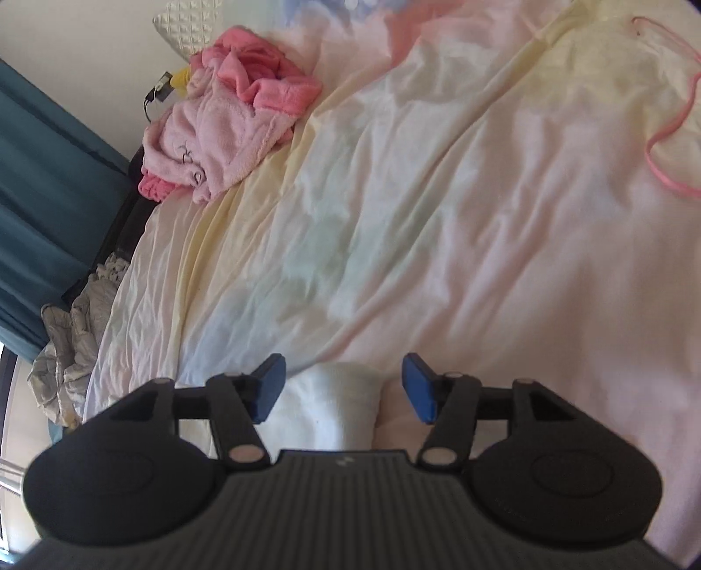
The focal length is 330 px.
Operator: Does point 585,405 lie beyond 20 cm of the camera?
Robot: no
Operator: So how far away from us is point 171,66 in this picture?
Robot: 98.6 cm
Operator: In this picture, how far from the camera is point 134,138?
Robot: 138.6 cm
Operator: Estimate the true distance between point 620,298 and point 134,138.
Robot: 195.6 cm
Operator: How far from the camera would you say point 620,298 is?
Robot: 10.8 cm
Operator: How far does the camera sit from point 587,289?
Robot: 12.2 cm
Operator: What is the direct line distance between point 171,66 and point 334,220?
Robot: 129.1 cm
